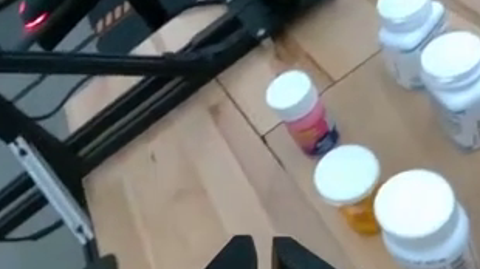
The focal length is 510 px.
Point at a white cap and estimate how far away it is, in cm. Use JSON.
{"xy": [349, 167], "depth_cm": 34.7}
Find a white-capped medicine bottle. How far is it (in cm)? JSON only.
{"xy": [414, 13], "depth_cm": 36.8}
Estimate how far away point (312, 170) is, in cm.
44.4
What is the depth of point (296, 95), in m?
0.396
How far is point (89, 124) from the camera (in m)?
0.712
